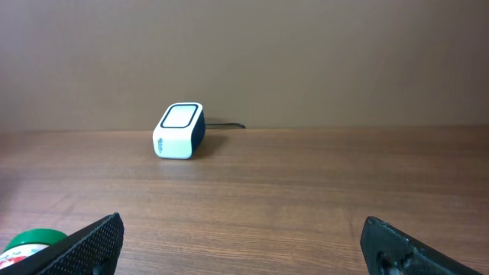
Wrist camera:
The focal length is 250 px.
> Moving forward 30 centimetres along where it's aimed, does the hand stay short of the green lid?
[a] Yes
[b] No
b
> Checking alignment with the green lid: does the arm go left or right?
[a] right
[b] left
b
> In the camera on the hand, the green lid is how much up or down from the gripper center line?
[a] 14.3 centimetres down
[b] 14.3 centimetres up
a
